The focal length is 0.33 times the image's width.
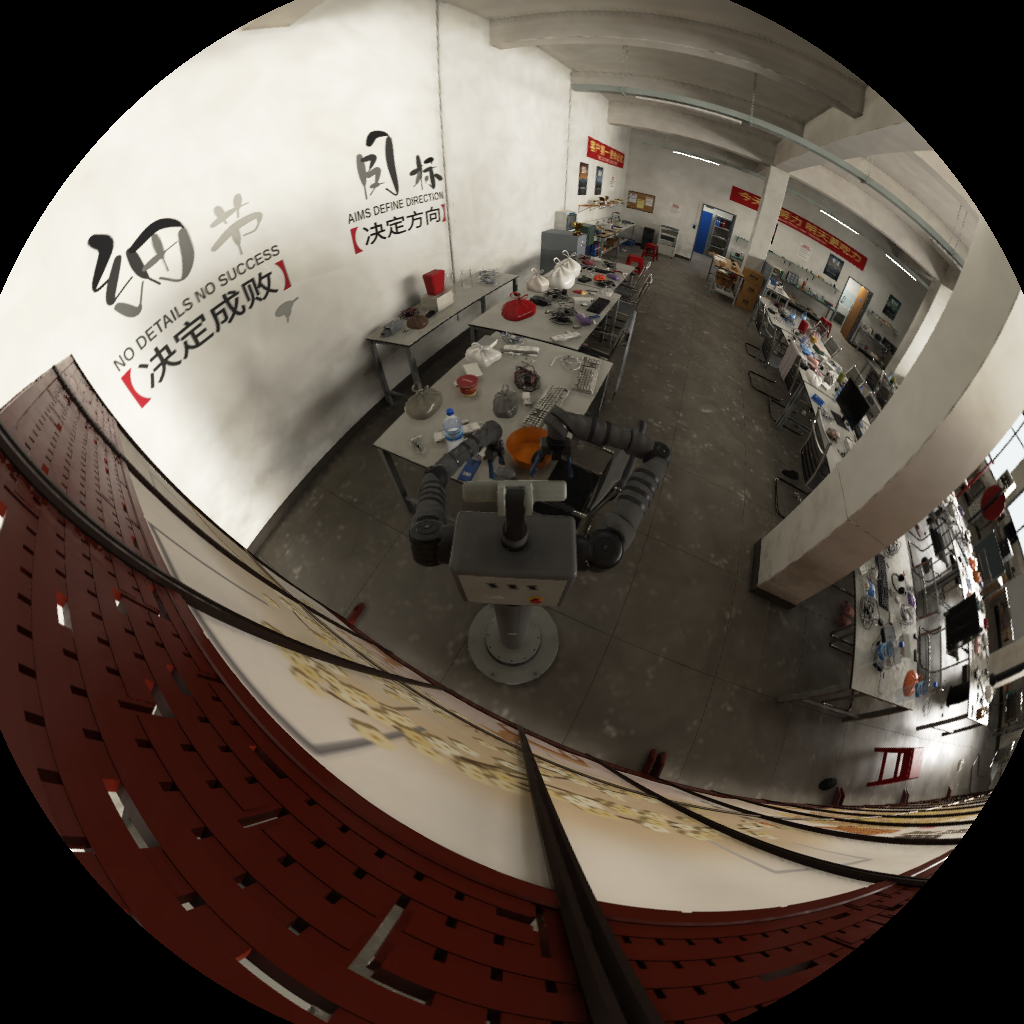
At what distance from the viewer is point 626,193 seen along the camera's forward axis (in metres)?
6.385

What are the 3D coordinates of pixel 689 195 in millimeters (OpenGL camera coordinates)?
(5090, 9076, -5531)

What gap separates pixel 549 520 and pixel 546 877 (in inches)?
30.37

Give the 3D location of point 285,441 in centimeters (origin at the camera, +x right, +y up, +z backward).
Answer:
(-176.7, 55.0, -216.4)

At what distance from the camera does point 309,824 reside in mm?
90

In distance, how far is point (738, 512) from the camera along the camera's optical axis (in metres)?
2.414

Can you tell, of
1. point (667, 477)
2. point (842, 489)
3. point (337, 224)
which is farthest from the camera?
point (667, 477)

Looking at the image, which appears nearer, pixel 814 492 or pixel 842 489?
pixel 842 489

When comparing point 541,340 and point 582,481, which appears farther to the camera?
point 541,340

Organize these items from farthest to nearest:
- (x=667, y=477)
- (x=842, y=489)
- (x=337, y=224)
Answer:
(x=667, y=477) > (x=337, y=224) > (x=842, y=489)

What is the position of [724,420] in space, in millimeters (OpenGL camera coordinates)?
(2305, 993, -3041)

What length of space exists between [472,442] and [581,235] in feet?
16.658

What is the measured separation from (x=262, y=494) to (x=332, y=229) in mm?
2088

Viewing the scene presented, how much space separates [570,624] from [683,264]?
10.271m

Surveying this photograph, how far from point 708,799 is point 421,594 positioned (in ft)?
6.455

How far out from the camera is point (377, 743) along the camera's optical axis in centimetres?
27.9

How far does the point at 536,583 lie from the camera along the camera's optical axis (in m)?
0.828

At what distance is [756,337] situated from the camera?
174.91 inches

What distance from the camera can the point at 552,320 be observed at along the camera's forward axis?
2.624m

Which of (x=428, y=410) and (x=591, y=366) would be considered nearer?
(x=428, y=410)

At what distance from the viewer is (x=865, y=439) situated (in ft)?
3.557

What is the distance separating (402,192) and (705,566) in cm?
390.7

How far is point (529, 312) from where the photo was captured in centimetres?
259.1
